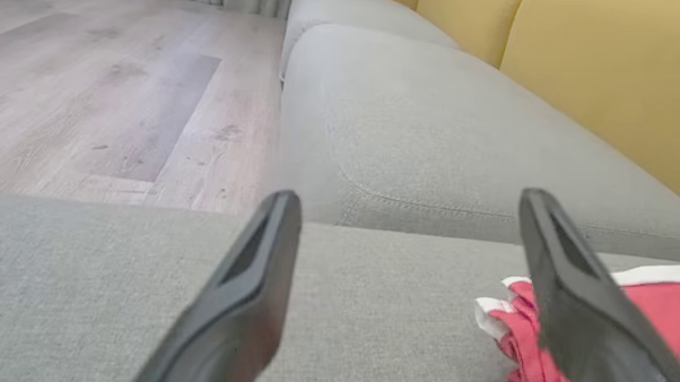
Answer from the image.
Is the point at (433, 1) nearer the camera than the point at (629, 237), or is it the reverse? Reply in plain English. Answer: Closer: the point at (629, 237)
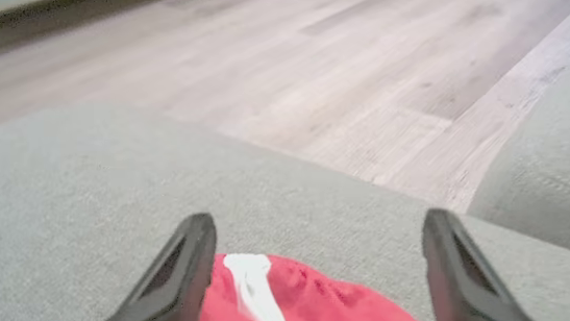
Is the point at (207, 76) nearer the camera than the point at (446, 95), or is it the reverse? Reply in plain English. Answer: Closer: the point at (446, 95)
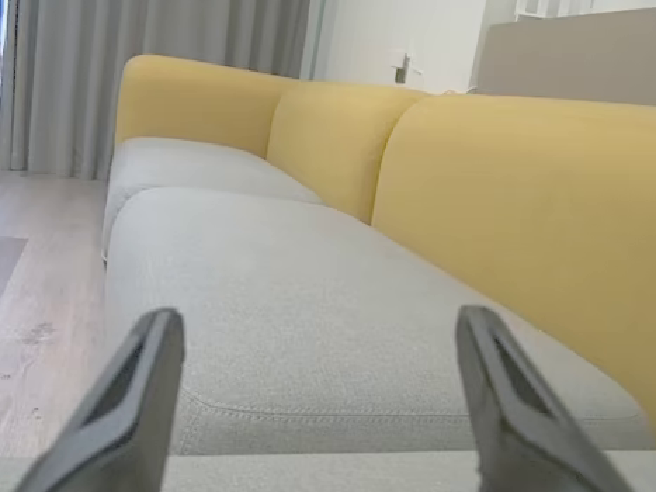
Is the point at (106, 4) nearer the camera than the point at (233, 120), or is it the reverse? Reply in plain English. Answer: Closer: the point at (233, 120)
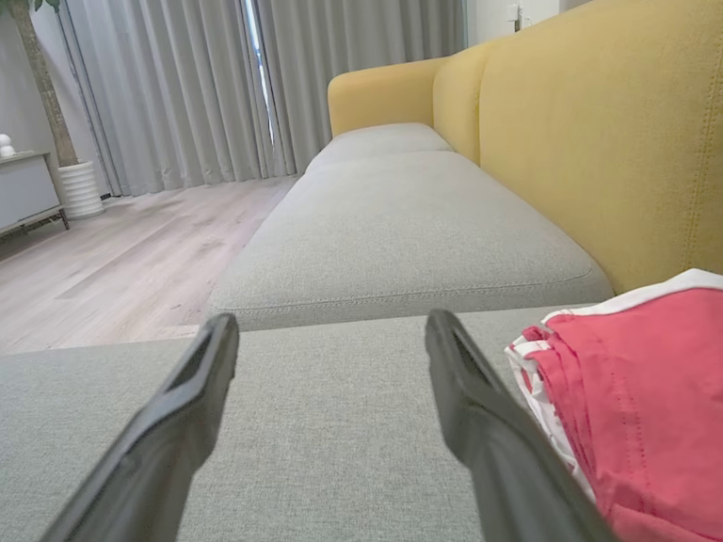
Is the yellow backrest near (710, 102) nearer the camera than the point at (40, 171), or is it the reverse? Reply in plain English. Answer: Closer: the yellow backrest near (710, 102)
